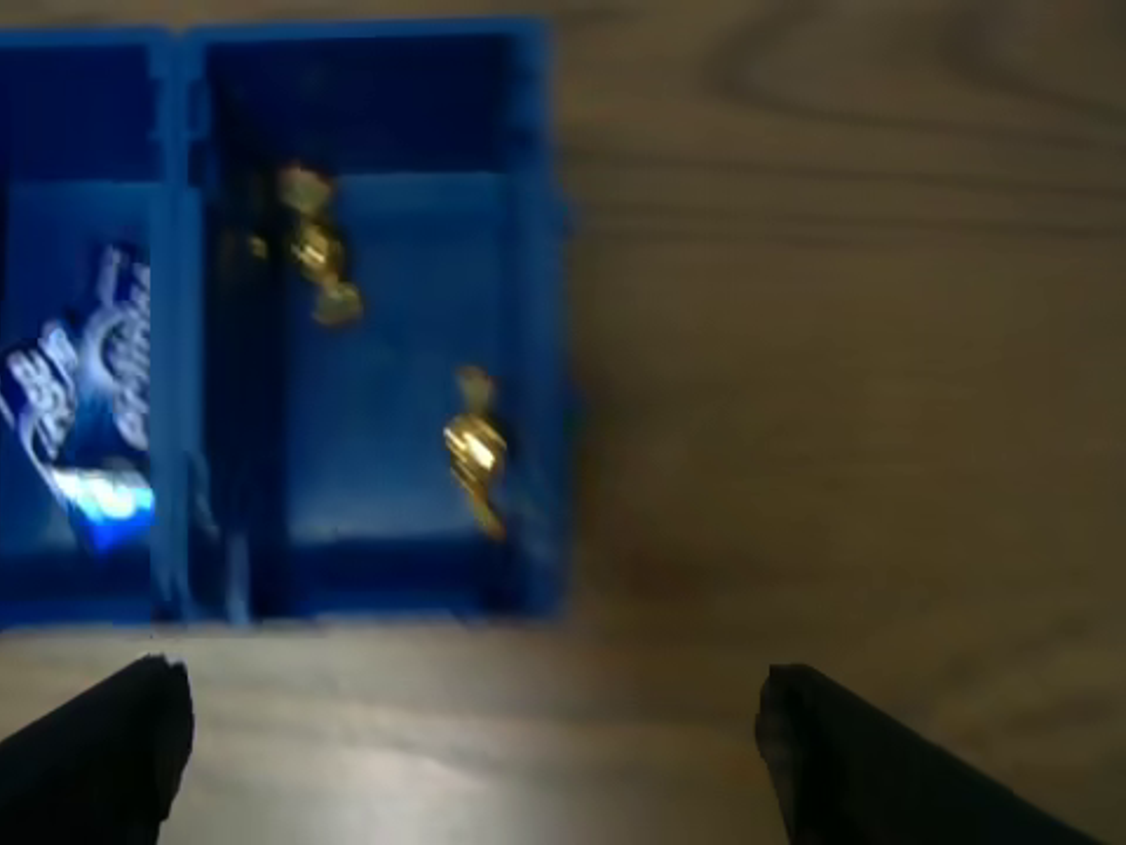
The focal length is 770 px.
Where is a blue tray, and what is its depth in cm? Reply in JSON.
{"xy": [324, 512], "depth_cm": 27.0}
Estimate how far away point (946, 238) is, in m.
0.291
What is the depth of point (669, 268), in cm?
28.6
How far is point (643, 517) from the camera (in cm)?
27.5
